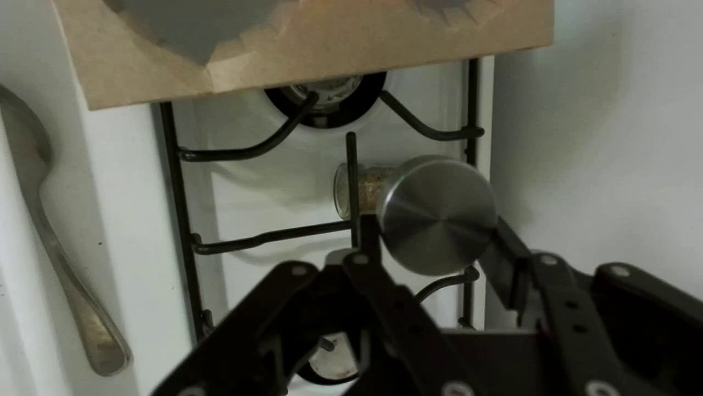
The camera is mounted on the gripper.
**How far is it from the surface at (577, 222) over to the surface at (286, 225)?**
23.4 cm.

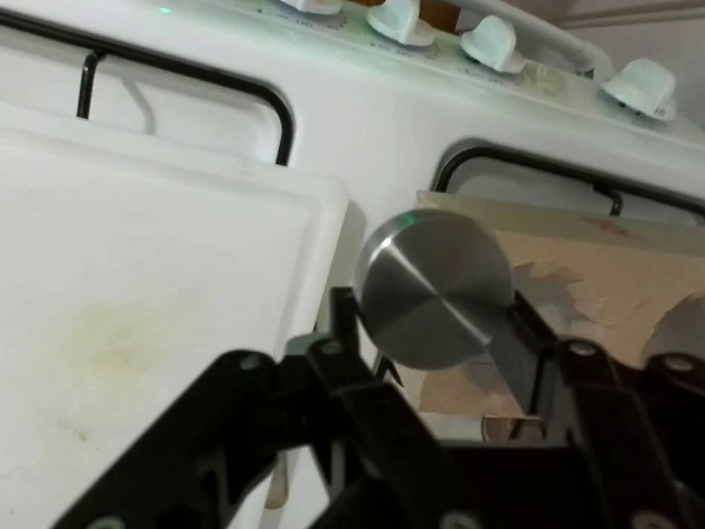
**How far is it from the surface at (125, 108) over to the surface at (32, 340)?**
14.9 cm.

